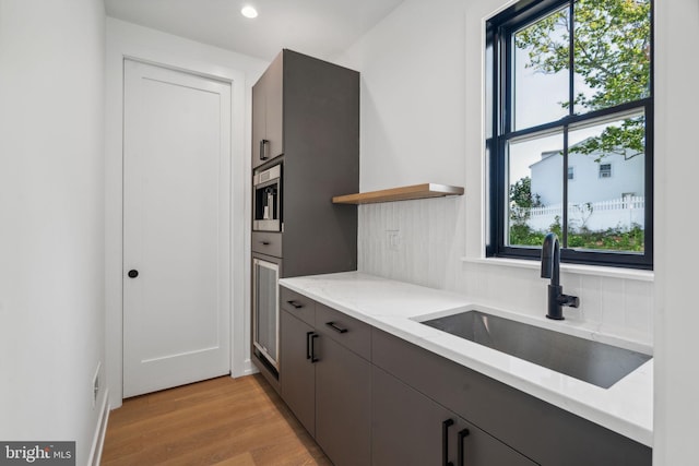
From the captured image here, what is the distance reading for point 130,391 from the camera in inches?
92.4

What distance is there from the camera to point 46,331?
100cm

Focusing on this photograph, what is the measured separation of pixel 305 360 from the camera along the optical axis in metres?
1.82

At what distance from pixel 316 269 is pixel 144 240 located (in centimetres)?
127

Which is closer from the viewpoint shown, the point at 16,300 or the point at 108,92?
the point at 16,300

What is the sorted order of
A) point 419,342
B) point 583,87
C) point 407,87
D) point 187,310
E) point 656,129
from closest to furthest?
1. point 656,129
2. point 419,342
3. point 583,87
4. point 407,87
5. point 187,310

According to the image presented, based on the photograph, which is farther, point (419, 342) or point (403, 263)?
point (403, 263)

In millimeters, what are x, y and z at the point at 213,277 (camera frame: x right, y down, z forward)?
(-1079, 355, 2643)

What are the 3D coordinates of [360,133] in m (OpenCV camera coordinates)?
(0.09, -0.74, 2.48)

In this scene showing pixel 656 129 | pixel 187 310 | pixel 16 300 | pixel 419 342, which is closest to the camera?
pixel 656 129

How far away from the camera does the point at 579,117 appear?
1.36m

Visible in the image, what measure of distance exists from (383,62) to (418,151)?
0.75 meters

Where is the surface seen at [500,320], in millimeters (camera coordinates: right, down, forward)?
(644, 372, 1419)

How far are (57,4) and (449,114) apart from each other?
1.67 metres

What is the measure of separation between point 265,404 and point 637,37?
2.71m

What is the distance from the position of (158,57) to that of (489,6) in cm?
220

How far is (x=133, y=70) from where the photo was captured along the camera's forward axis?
2346mm

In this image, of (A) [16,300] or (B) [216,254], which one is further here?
(B) [216,254]

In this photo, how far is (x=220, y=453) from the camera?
1778mm

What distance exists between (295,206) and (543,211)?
1404mm

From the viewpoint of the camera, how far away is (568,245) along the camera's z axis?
55.2 inches

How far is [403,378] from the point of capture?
3.79 feet

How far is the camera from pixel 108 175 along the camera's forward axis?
2246 mm
